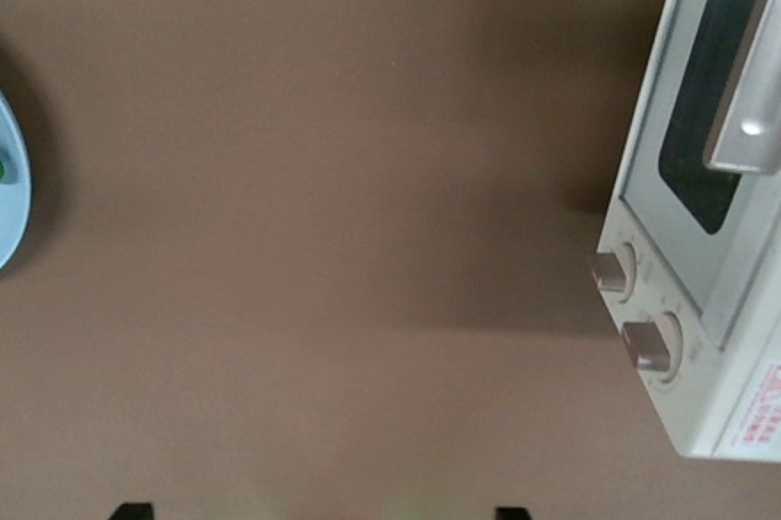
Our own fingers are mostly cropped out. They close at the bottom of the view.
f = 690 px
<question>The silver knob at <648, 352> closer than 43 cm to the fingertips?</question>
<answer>Yep.</answer>
